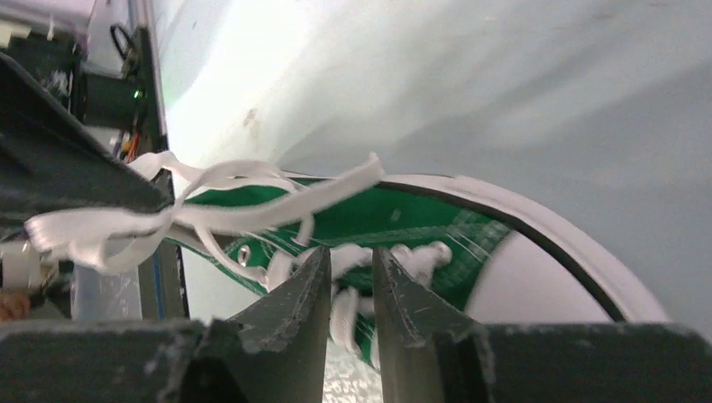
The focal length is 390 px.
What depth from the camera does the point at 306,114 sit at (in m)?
0.256

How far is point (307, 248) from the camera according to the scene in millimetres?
168

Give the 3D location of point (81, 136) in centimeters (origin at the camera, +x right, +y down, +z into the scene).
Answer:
(-10.0, -2.4, 13.9)

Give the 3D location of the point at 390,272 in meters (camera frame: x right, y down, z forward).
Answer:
(0.010, 0.021, 0.112)

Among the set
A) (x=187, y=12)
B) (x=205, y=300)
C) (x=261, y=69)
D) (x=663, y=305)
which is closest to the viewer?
(x=663, y=305)

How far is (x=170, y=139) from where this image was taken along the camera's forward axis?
0.421 meters

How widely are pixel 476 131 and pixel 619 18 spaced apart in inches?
2.48

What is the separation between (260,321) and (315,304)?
0.027 metres

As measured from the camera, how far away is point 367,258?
149mm

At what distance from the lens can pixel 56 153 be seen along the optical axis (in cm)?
13.2

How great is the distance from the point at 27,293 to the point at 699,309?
1.159 meters

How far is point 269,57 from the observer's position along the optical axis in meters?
0.288

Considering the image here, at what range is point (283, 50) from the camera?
0.276 meters

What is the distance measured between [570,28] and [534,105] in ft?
0.099

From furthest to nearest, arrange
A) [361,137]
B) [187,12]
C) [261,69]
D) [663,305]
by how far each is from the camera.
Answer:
[187,12] → [261,69] → [361,137] → [663,305]

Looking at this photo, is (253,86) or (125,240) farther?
(253,86)

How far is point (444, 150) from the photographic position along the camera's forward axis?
0.184 metres

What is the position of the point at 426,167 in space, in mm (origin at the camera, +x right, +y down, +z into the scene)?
(34, -17, 191)

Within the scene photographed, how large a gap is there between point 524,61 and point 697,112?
60 mm

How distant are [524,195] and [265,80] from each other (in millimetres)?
211

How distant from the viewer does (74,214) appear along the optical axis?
118 mm

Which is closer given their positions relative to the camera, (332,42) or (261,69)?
(332,42)

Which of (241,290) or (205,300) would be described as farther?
(205,300)
